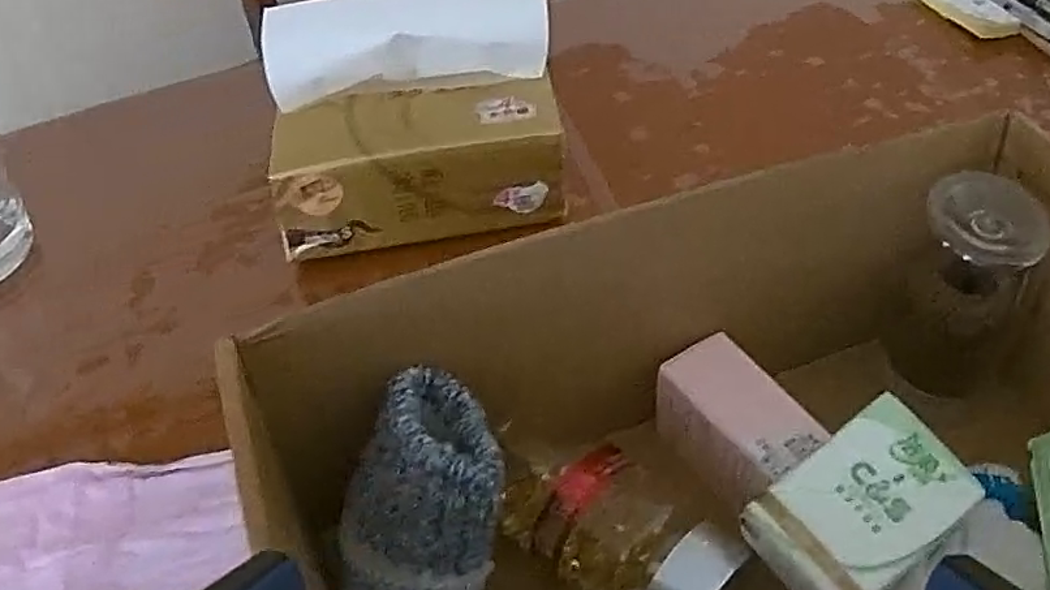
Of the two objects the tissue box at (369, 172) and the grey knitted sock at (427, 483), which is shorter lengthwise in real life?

The grey knitted sock.

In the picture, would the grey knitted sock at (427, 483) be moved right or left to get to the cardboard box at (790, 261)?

Right.

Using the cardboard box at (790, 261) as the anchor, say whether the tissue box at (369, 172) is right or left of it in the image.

Left.

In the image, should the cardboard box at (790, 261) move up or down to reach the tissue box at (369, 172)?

Up.

